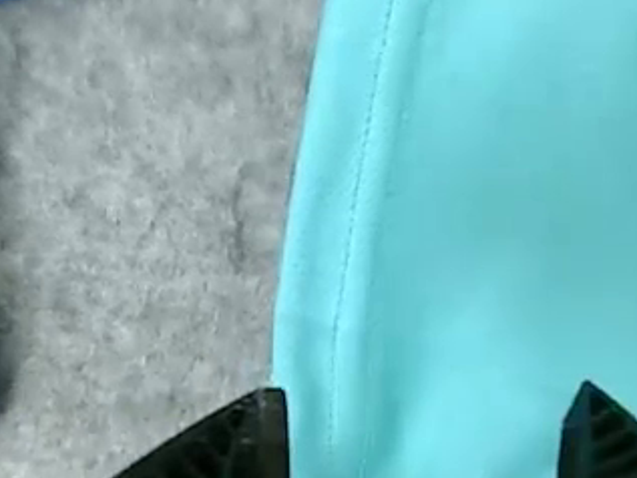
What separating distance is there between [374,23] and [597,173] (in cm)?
5.4

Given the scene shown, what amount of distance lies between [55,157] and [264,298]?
0.050m

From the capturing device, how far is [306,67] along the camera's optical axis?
0.181 m

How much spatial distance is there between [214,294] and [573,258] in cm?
7.4

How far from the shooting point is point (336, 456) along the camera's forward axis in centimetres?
18.3

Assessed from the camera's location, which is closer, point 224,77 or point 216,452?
point 216,452

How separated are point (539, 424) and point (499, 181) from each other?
0.167ft

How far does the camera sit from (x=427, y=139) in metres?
0.180

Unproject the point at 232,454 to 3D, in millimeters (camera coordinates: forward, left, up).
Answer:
(113, 11, -27)

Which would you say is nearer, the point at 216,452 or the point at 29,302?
the point at 216,452

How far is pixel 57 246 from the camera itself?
0.184 meters

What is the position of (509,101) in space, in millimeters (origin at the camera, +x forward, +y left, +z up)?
(180, -37, 27)

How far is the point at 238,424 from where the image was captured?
0.120 meters

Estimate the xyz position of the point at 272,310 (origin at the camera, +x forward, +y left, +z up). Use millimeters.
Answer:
(188, 10, -15)

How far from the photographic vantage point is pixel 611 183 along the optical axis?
7.23 inches

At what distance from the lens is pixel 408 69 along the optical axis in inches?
6.95

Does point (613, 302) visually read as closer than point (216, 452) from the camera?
No

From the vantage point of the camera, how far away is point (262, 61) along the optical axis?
0.593 feet

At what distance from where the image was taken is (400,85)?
0.177m

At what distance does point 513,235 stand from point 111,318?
0.084 m

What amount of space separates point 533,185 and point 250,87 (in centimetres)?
6.0
